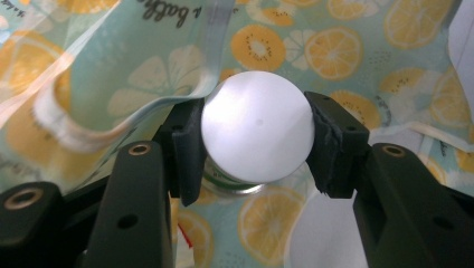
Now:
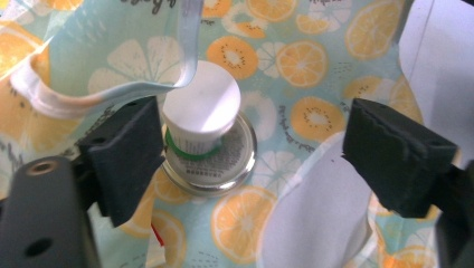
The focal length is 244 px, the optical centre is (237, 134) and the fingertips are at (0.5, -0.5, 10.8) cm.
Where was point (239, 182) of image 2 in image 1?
[267, 183]
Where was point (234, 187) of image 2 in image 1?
[261, 188]
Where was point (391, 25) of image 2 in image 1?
[442, 7]
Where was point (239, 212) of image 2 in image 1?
[266, 214]
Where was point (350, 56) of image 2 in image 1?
[389, 44]
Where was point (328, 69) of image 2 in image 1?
[362, 59]
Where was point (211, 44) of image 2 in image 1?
[236, 34]
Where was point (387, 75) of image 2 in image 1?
[432, 66]
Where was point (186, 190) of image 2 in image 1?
[212, 191]
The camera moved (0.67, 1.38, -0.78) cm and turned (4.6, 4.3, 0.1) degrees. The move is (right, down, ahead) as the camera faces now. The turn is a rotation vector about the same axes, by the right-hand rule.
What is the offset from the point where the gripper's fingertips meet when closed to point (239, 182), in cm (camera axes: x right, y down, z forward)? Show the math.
In image 1: (267, 183)
Lens distortion: small
Corrected for the turn = (267, 183) rotated by (-4.6, -4.3, -0.1) degrees = (249, 203)
Parallax in y = 203 - 182 = 21 px
Pixels from centre = 203 - 134 = 69 px
Depth = (focal length * move down - pixels from centre * move ahead) / parallax = (244 * 1.38 - 69 * (-0.78)) / 21 = (336.72 - (-53.82)) / 21 = 390.54 / 21 = 18.6 cm
Right of the camera = (x - centre x) * depth / focal length = (239 - 237) * 18.6 / 244 = 0.2 cm
Down from the camera = (y - centre y) * depth / focal length = (182 - 134) * 18.6 / 244 = 3.7 cm
Offset = (right, down, depth) - fingertips = (0.2, 3.7, 18.6) - (0.5, -0.5, 10.8) = (-0.3, 4.2, 7.8) cm
Would closing now pinch that exact spot? no
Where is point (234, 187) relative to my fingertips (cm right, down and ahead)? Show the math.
In image 1: (261, 188)
Lens distortion: small
Corrected for the turn = (261, 188) rotated by (-4.6, -4.3, -0.1) degrees = (243, 209)
Parallax in y = 209 - 187 = 22 px
Pixels from centre = 209 - 134 = 75 px
Depth = (focal length * move down - pixels from centre * move ahead) / parallax = (244 * 1.38 - 75 * (-0.78)) / 22 = (336.72 - (-58.5)) / 22 = 395.22 / 22 = 18.0 cm
Right of the camera = (x - centre x) * depth / focal length = (234 - 237) * 18.0 / 244 = -0.2 cm
Down from the camera = (y - centre y) * depth / focal length = (187 - 134) * 18.0 / 244 = 3.9 cm
Offset = (right, down, depth) - fingertips = (-0.2, 3.9, 18.0) - (0.5, -0.5, 10.8) = (-0.7, 4.4, 7.2) cm
Would closing now pinch that exact spot? no
